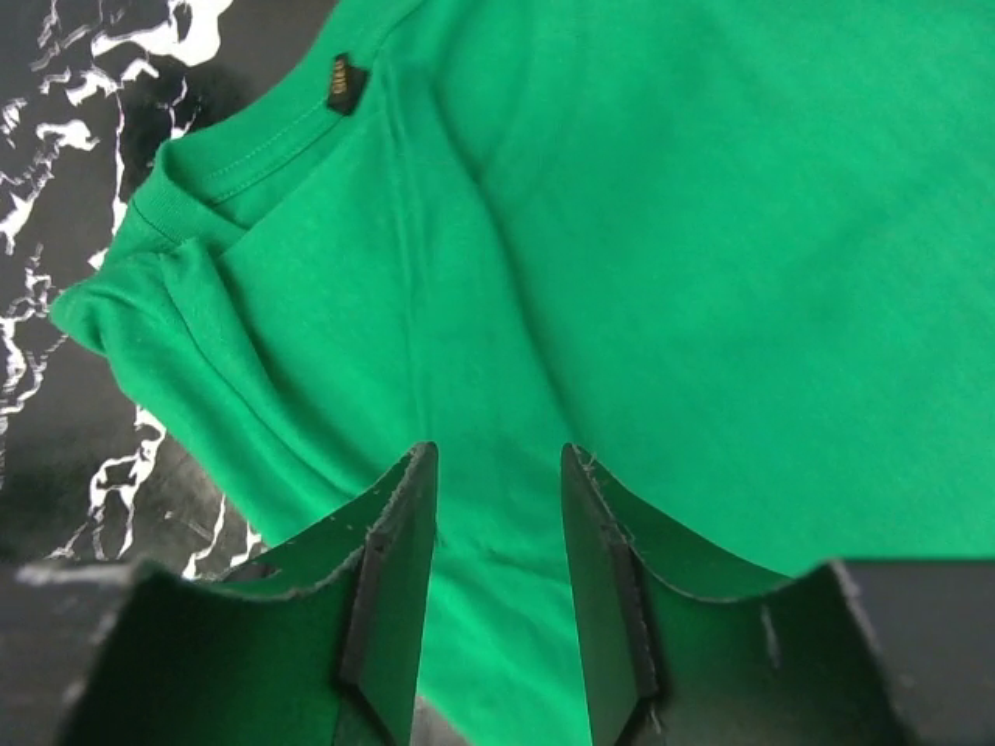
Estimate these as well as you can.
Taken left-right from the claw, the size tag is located 5.0 cm to the left.
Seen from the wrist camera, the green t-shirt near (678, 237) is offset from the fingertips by 6.1 cm to the right.
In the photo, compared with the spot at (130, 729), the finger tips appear higher.
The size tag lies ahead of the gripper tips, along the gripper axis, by 13.1 cm.
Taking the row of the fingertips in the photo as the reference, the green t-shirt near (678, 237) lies above it.
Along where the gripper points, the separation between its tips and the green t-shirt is 8.8 cm.
